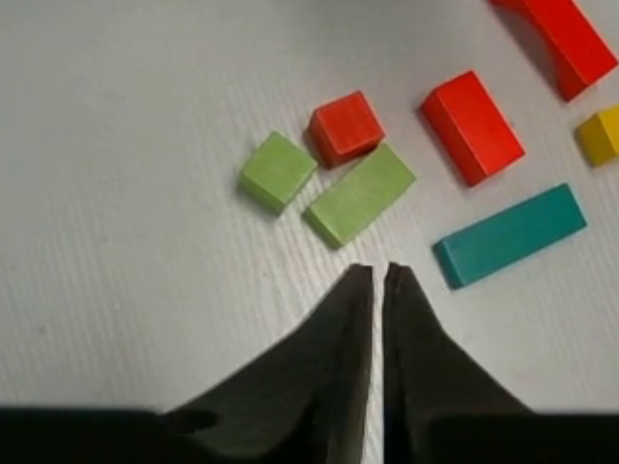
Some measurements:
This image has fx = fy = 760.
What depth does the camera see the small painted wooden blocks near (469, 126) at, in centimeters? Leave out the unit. 35.5
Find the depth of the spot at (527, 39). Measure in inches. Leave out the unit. 15.6
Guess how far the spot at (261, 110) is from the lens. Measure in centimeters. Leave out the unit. 36.9
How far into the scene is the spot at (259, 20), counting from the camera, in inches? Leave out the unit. 14.9
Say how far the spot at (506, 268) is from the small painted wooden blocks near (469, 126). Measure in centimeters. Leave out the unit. 7.4
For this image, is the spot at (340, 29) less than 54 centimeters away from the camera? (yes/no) yes
